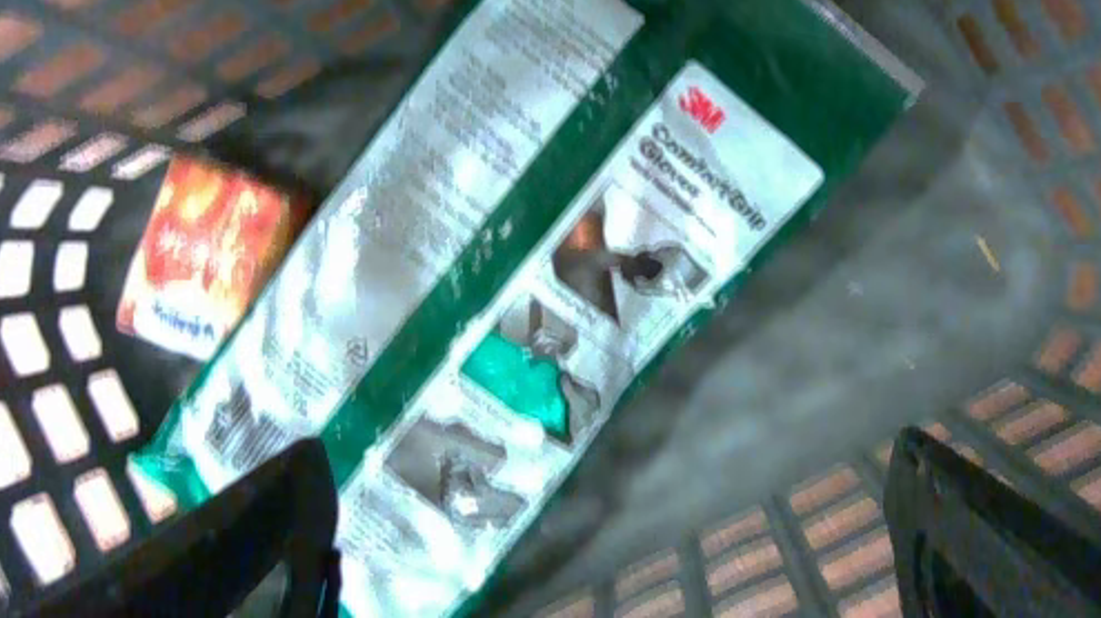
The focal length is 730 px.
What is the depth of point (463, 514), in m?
0.253
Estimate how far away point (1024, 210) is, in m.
0.269
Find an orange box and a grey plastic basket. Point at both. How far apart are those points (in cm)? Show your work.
Orange box: pixel (225, 221), depth ≈ 27.4 cm
Grey plastic basket: pixel (1055, 261), depth ≈ 26.0 cm
Gap in the image plane ≈ 30.8 cm
Depth gap = 27.4 - 26.0 = 1.4 cm
Total distance = √(gap in the image plane² + depth gap²) = √(30.8² + 1.4²) = 30.8 cm
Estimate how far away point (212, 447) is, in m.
0.267
